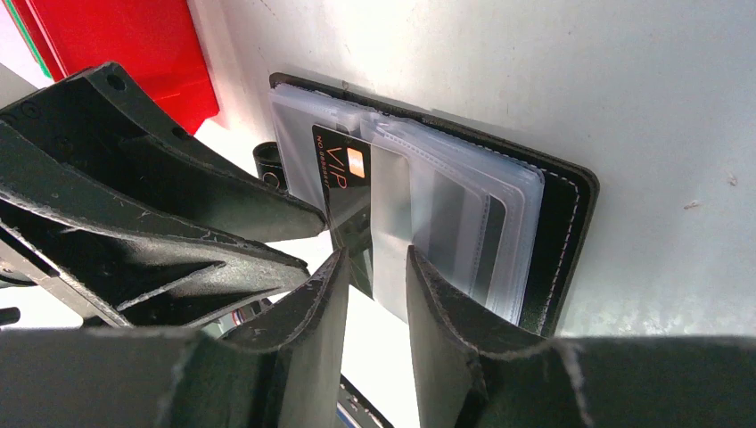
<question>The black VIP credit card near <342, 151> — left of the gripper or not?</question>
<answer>yes</answer>
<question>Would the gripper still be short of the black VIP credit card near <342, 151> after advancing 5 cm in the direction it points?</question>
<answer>no</answer>
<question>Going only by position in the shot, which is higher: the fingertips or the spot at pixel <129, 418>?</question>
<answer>the fingertips</answer>
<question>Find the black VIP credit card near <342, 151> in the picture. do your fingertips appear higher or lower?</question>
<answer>lower</answer>
